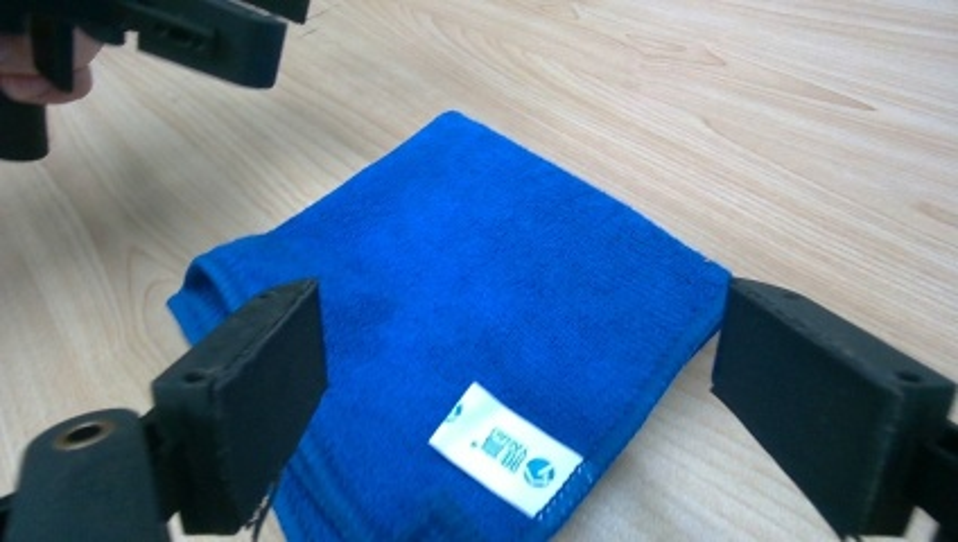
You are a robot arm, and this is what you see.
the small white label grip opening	0.020 m
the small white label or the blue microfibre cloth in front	The small white label
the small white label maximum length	0.035 m
